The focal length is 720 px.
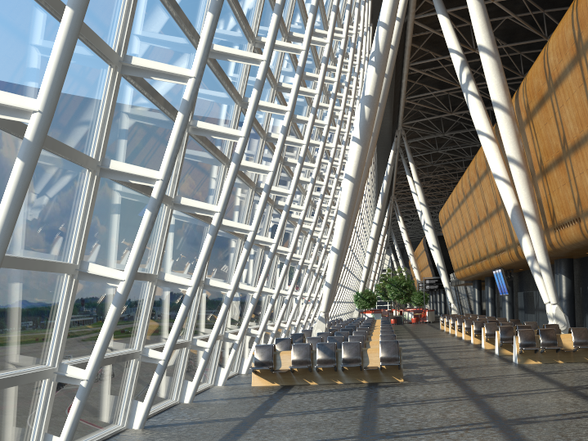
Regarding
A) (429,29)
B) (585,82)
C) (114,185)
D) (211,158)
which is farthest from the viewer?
(429,29)

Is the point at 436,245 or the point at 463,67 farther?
the point at 436,245

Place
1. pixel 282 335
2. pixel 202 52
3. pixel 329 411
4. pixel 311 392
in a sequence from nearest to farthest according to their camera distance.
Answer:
pixel 202 52, pixel 329 411, pixel 311 392, pixel 282 335

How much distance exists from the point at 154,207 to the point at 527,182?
54.0 feet

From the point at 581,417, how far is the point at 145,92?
280 inches

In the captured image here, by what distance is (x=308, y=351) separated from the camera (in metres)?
15.3

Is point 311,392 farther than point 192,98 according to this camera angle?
Yes

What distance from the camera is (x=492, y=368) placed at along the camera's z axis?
1685 cm

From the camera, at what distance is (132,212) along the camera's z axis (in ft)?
30.4

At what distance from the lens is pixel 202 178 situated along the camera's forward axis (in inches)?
476

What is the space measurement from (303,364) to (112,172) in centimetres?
839

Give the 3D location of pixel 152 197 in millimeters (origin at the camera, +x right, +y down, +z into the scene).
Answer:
(-1480, -228, 7771)

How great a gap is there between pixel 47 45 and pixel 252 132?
8515 mm

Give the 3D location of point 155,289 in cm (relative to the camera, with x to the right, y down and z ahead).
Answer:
(-199, 100, 1051)

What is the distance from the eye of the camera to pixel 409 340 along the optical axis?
30.7 metres

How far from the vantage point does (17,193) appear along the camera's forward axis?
5.08m

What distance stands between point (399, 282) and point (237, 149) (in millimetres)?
45408

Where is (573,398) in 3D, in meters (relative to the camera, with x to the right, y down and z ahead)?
(4.56, 2.89, 11.27)

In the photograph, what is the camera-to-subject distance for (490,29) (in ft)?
70.7

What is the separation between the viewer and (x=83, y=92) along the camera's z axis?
7431mm

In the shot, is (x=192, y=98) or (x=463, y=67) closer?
(x=192, y=98)

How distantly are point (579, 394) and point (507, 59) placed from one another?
1609 inches

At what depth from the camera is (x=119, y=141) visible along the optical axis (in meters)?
8.53
